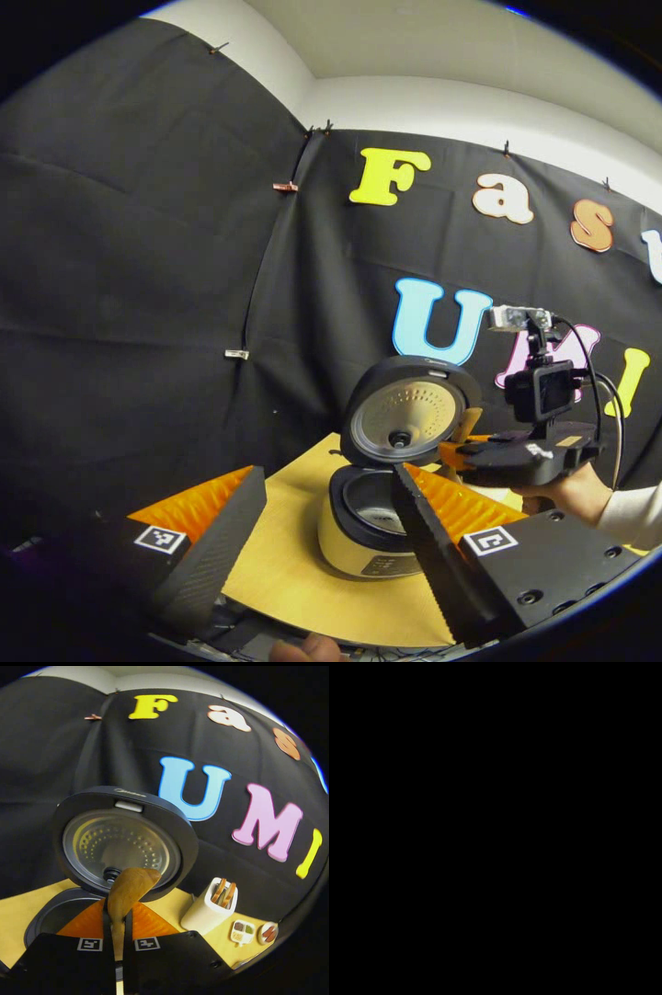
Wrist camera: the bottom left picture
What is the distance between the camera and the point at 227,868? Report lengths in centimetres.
about 67.4 centimetres
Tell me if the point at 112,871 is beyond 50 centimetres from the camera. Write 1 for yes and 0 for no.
0
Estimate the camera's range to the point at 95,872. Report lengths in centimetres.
about 24.1 centimetres
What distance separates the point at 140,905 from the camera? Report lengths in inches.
about 4.5 inches
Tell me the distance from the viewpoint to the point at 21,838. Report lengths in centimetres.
about 56.4 centimetres
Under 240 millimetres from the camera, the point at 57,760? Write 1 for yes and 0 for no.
0
